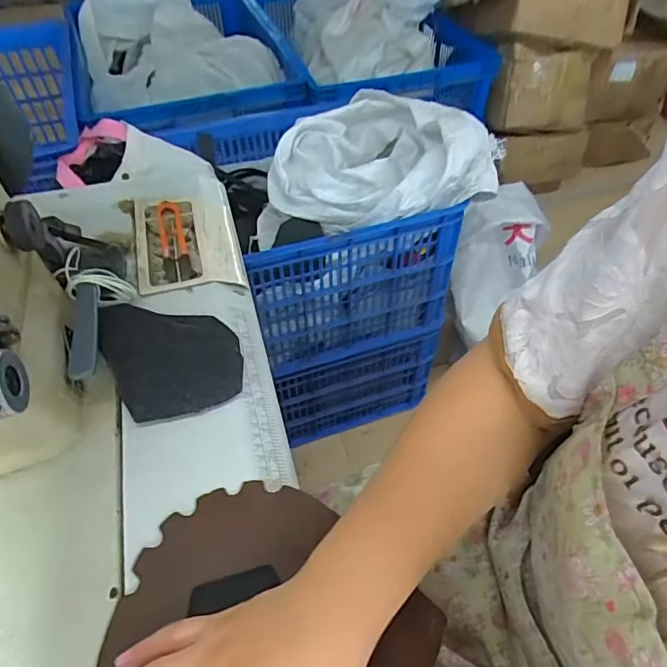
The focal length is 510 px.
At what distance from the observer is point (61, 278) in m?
0.453

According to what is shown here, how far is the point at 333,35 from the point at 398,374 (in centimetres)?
99.3

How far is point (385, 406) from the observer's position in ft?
3.818

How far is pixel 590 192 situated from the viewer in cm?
173.8

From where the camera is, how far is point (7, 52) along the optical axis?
1322mm

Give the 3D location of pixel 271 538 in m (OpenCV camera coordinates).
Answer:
(-0.042, 0.139, 0.353)

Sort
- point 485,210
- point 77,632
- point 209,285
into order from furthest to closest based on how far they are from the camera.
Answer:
point 485,210, point 209,285, point 77,632

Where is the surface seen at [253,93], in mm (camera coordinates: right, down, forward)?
(-196, -586, 1256)

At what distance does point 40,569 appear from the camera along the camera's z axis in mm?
346

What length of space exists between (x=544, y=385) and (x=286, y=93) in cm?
112.8

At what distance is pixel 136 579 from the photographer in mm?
339

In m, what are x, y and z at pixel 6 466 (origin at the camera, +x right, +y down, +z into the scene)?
(-0.239, 0.098, 0.389)

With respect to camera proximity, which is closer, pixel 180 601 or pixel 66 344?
pixel 180 601

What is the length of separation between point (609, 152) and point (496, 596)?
1686 millimetres

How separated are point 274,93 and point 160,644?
3.926ft

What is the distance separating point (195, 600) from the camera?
0.330m

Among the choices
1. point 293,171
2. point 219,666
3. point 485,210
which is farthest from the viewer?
point 485,210

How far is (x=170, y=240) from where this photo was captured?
1.847 feet

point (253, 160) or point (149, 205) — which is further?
point (253, 160)

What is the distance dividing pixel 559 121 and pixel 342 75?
2.194 ft

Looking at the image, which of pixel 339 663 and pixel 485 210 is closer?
pixel 339 663

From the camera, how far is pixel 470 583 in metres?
0.454

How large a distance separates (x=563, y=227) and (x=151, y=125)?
1351 mm
